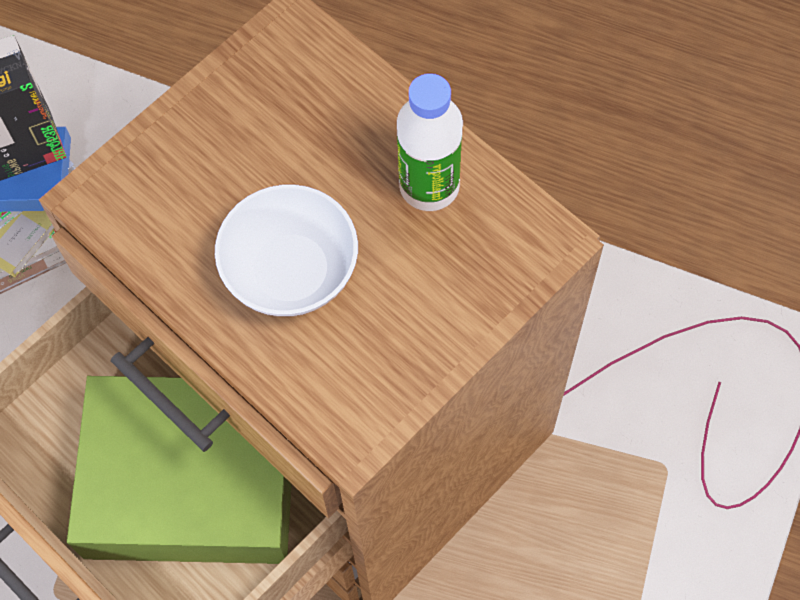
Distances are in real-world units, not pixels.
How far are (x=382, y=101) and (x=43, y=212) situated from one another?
620 mm

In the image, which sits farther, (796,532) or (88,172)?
(796,532)

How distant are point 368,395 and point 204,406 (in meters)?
0.192

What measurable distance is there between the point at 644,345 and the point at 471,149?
0.529 m

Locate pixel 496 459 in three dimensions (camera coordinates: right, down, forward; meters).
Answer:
(0.096, 0.159, 1.418)

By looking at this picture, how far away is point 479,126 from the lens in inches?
100.14

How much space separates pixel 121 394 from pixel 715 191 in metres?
1.516

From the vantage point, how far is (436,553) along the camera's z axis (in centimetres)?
152.6

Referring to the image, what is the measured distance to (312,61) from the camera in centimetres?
120.2

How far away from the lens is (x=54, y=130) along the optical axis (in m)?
1.589

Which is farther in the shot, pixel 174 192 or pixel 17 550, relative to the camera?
pixel 17 550

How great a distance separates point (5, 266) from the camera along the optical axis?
1.629 m

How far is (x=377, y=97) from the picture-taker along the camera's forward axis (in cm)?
118.8

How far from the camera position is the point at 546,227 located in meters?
1.138

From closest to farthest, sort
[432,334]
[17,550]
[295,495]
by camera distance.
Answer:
[432,334] < [295,495] < [17,550]

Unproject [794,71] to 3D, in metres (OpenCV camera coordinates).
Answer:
(0.715, -0.414, 2.577)

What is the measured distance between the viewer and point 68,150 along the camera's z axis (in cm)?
166.3

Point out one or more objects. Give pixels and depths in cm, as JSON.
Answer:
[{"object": "box", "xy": [171, 483], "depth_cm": 118.7}]
